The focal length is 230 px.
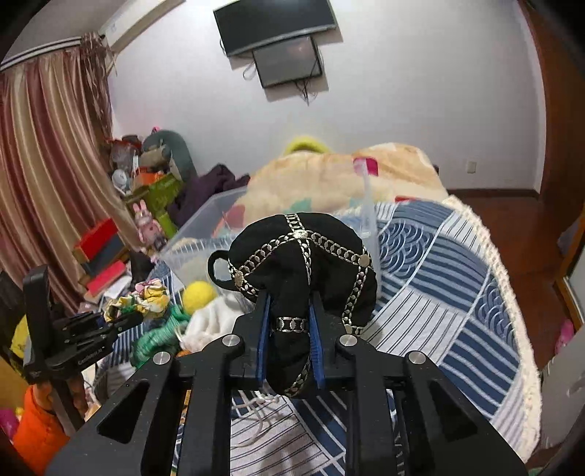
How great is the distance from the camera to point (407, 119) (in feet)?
3.807

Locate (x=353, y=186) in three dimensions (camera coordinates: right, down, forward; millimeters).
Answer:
(194, -163, 614)

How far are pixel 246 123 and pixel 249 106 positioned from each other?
0.130 meters

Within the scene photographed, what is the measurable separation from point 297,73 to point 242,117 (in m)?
0.507

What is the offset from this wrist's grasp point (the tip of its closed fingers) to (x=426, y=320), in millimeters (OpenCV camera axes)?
(118, 29, 26)

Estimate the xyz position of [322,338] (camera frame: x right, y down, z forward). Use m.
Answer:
(0.014, 0.036, 0.081)

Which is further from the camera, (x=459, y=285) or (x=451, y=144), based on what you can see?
(x=451, y=144)

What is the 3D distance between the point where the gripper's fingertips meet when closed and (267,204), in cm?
24.7

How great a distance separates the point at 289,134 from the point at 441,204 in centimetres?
135.9

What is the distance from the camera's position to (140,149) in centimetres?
154.7

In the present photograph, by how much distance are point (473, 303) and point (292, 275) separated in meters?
0.159

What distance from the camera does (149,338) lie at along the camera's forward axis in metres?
0.209

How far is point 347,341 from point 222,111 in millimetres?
1703

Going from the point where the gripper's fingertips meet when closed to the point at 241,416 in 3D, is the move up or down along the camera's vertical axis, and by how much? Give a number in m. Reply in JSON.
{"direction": "down", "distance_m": 0.106}

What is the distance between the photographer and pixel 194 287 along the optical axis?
23.9 cm

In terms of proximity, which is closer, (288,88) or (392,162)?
(392,162)

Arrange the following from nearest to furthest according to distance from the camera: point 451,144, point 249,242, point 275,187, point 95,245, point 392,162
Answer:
point 249,242
point 275,187
point 392,162
point 95,245
point 451,144

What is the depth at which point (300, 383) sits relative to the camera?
0.313 ft

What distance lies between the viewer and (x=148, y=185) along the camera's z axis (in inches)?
52.73

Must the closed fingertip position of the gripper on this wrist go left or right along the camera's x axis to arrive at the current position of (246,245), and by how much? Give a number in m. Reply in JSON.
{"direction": "left", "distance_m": 0.022}

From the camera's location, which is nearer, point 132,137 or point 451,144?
point 451,144

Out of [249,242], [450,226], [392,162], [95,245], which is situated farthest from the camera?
[95,245]

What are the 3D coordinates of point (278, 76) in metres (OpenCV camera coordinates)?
(-0.042, -1.023, 1.118)

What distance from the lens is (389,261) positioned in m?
0.221

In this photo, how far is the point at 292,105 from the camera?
128.7cm

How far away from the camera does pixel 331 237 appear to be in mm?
119

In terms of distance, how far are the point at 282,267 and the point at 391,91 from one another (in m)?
1.517
